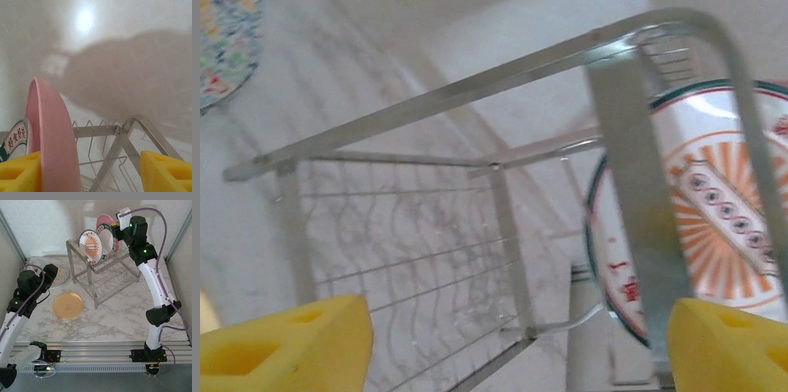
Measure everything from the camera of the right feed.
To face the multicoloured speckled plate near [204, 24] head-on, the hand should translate 28.2 centimeters to the left and 1.1 centimeters up.
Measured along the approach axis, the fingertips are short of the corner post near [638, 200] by 13.3 centimeters.
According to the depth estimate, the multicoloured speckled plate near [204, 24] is 37.6 centimeters from the camera.
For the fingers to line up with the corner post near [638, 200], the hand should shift 6.4 centimeters to the right.
